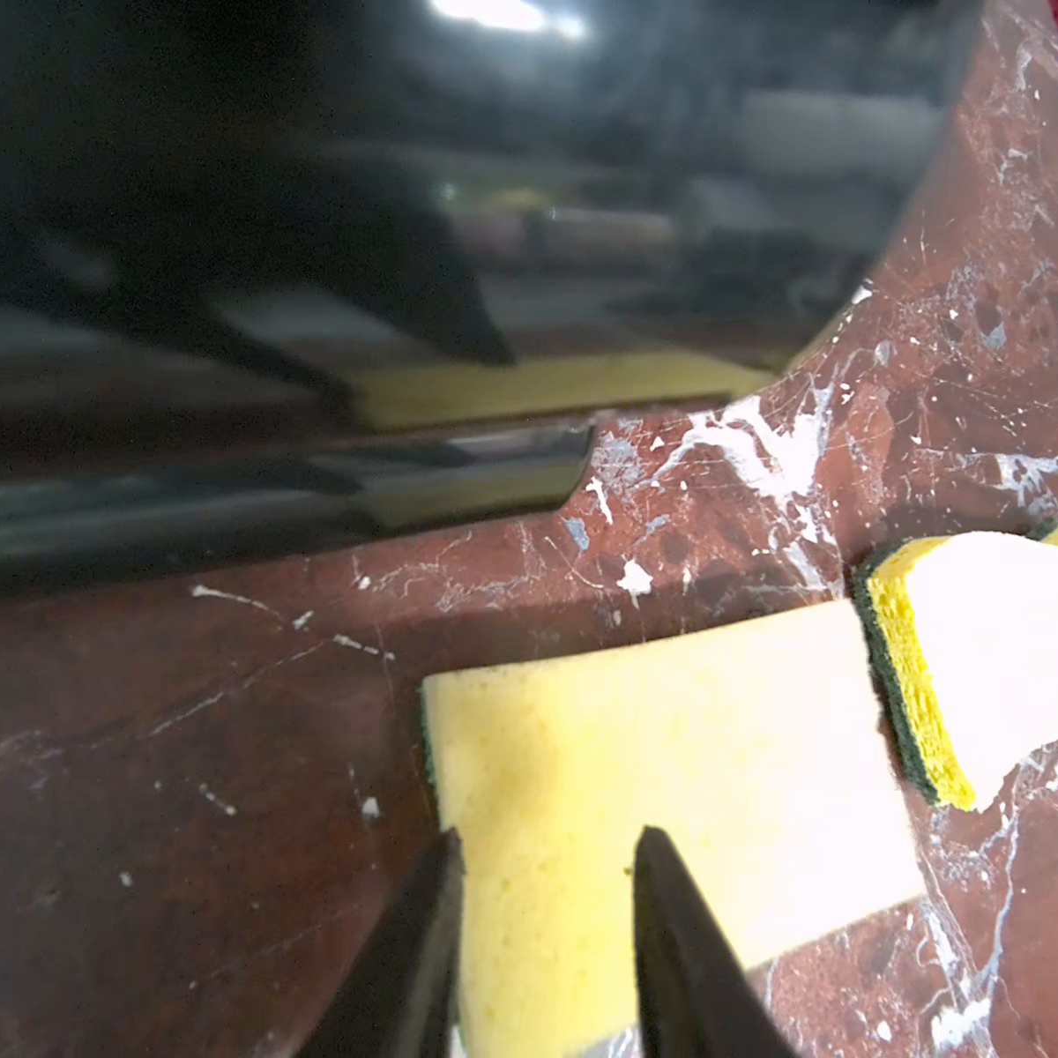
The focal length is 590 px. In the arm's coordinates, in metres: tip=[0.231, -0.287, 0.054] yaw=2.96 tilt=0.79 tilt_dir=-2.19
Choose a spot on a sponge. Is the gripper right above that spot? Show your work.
Sponge: pixel (1016, 651)
Going straight down, the gripper lands at: (497, 829)
Error right in the picture ≈ 0.164 m
Error up in the picture ≈ 0.034 m
Picture right, in the arm's axes = (cos(yaw), sin(yaw)) = (cos(2.96), sin(2.96)) = (-0.984, 0.181)
Picture up, in the arm's axes = (-sin(yaw), cos(yaw)) = (-0.181, -0.984)
Move = error right × picture right + error up × picture up = 0.164 × (-0.984, 0.181) + 0.034 × (-0.181, -0.984) = (-0.168, -0.004) m
New position = tip + move = (0.231, -0.287) + (-0.168, -0.004) = (0.063, -0.291) m
Distance to move = √((-0.168)² + (-0.004)²) = 0.168 m
Lined up (within 0.02 m)? 0.168 ≥ 0.02, so no
